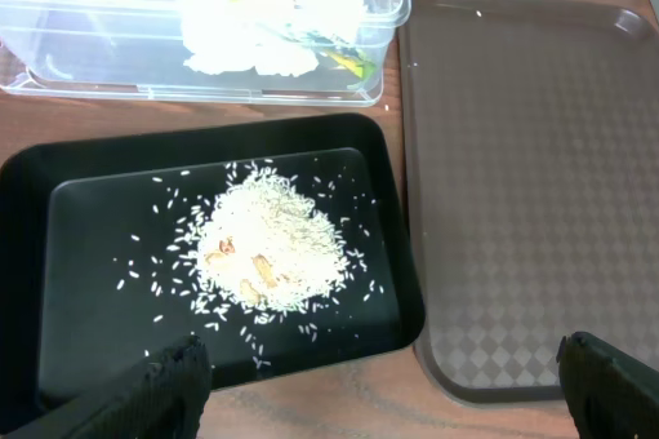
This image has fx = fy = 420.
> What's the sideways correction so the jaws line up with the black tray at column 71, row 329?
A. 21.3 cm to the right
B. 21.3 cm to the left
B.
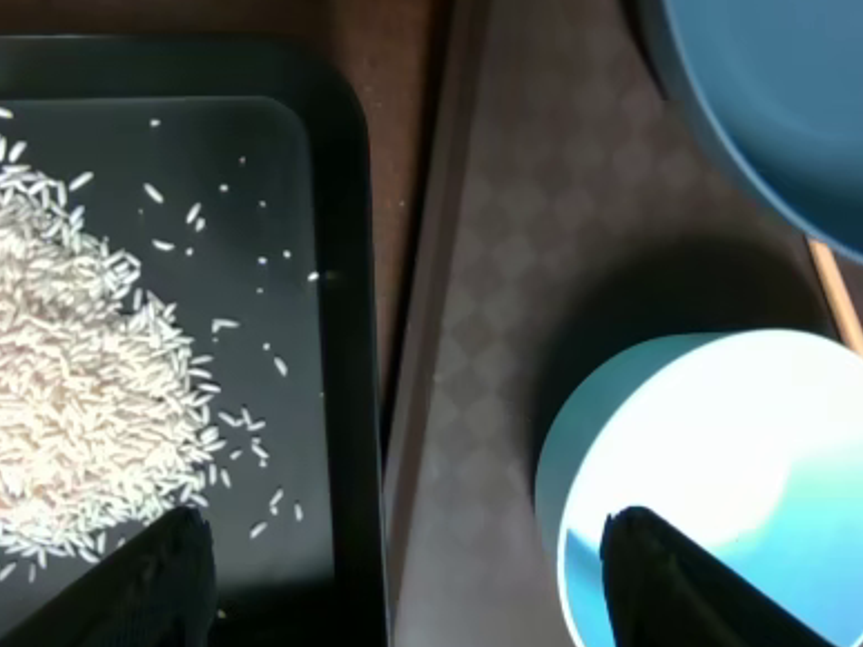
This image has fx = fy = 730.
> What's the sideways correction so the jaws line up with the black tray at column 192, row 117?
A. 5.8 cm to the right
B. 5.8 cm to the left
B.
